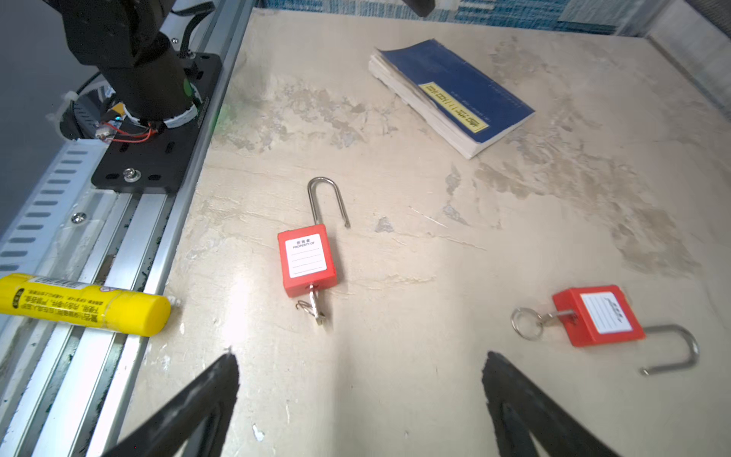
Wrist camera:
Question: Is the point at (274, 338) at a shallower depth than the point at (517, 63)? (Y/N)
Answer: Y

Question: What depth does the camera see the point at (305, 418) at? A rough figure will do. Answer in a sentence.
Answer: From where the picture was taken, the point at (305, 418) is about 17 centimetres away.

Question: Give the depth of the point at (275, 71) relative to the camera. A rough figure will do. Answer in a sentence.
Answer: From the lens, the point at (275, 71) is about 33 centimetres away.

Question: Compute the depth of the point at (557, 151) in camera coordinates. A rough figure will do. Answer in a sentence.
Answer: The range from the camera to the point at (557, 151) is 31 centimetres.

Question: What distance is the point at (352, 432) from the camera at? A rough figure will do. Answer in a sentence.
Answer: From the lens, the point at (352, 432) is about 16 centimetres away.

